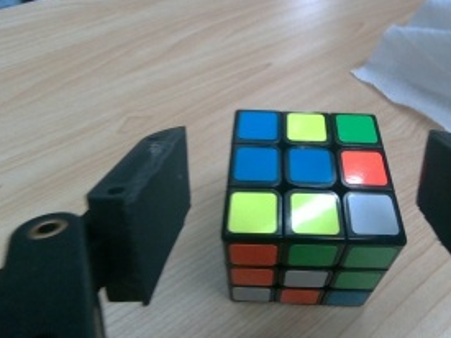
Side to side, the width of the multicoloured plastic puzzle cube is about 0.05 m.
